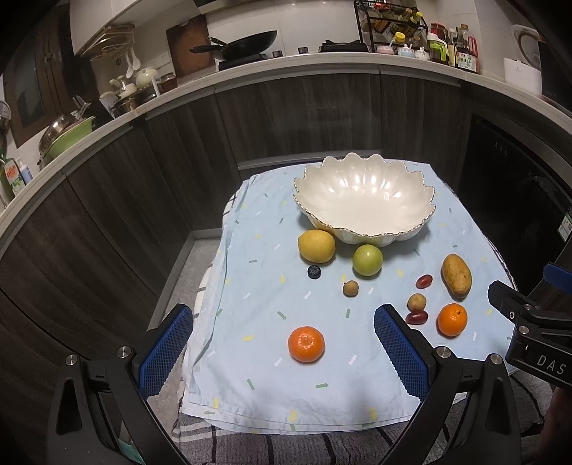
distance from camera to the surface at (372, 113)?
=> roughly 639 millimetres
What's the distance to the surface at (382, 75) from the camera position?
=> roughly 522 millimetres
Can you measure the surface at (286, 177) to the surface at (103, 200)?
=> roughly 633 millimetres
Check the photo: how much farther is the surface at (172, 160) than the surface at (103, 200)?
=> roughly 274 millimetres
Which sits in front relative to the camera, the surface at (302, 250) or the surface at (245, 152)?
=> the surface at (302, 250)
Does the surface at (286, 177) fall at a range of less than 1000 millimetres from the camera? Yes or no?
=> yes
